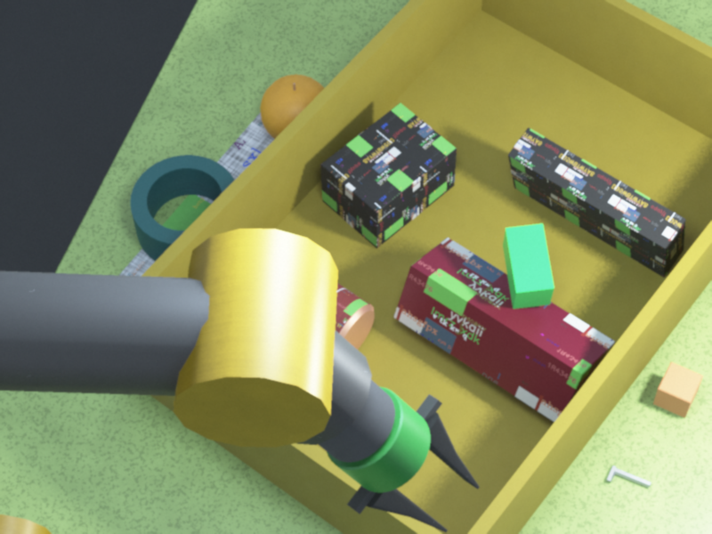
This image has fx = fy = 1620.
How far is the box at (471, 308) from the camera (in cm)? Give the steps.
Physical size ≈ 19.7 cm
Opposite edges: (410, 268), (585, 382)
Size in the image = √((585 − 410)² + (382 − 268)²) = 209 px
Depth = focal length × physical size ÷ size in the image = 1620 × 19.7 ÷ 209 = 152.7 cm
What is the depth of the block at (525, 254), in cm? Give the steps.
Physical size ≈ 7.5 cm
Opposite edges: (521, 226), (534, 305)
Size in the image = √((534 − 521)² + (305 − 226)²) = 80 px
Depth = focal length × physical size ÷ size in the image = 1620 × 7.5 ÷ 80 = 151.9 cm
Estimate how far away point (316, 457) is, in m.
1.395
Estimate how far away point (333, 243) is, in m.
1.650
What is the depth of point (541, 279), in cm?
148.4
